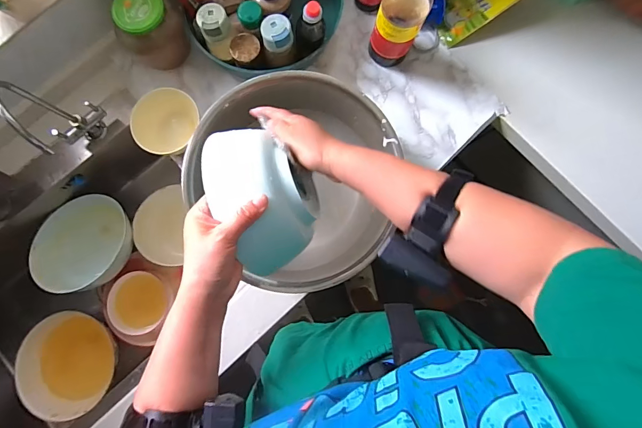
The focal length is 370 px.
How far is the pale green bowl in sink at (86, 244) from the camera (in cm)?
75.0
